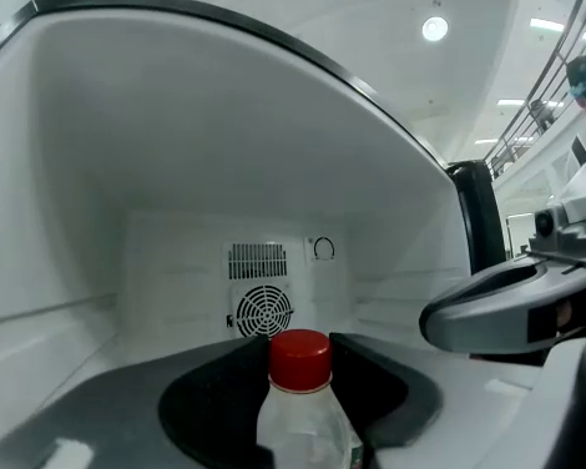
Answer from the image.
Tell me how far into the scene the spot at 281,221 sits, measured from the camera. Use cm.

~29.1 cm

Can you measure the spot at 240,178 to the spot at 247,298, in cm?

~15.4 cm

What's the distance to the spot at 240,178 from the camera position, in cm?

~16.4 cm

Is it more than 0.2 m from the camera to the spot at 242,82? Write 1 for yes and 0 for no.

0

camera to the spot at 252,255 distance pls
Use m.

~0.259 m

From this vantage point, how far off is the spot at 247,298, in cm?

~23.6 cm

